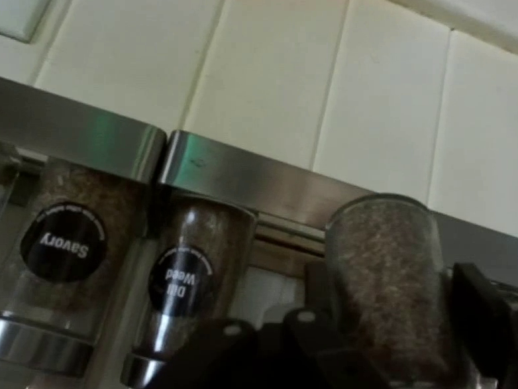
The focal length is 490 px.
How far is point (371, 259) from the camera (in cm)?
15.8
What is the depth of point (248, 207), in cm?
19.7
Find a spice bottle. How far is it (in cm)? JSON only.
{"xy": [384, 285], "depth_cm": 15.2}
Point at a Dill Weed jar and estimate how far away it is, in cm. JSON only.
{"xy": [189, 277], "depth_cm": 21.4}
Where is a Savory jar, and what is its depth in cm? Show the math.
Pixel: (69, 259)
Edge pixels: (20, 363), (94, 170)
Apparent size = sqrt((94 - 20)**2 + (363 - 170)**2) = 207 px
Actual size ~ 7.6 cm
Distance from the camera = focal length * actual size / apparent size = 490 * 7.6 / 207 = 18.0 cm
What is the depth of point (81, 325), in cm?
18.3
